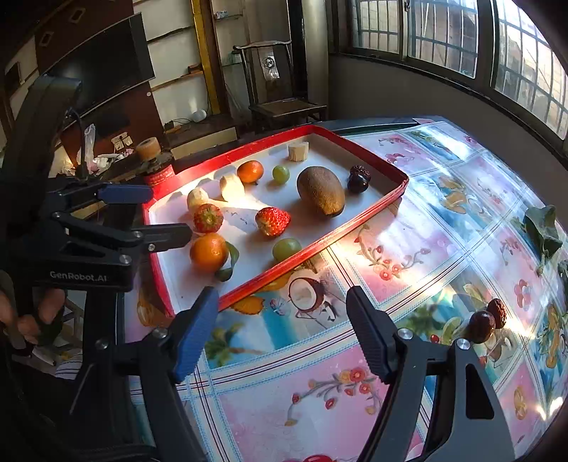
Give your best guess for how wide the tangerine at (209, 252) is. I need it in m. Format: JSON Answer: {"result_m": 0.031}
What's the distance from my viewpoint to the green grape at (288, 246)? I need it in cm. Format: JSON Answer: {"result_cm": 18.4}
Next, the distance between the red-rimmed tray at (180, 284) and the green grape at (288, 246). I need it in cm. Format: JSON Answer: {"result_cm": 10.8}
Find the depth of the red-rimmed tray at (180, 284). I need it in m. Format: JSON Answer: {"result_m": 0.187}
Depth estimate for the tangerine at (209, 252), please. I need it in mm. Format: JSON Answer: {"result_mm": 171}
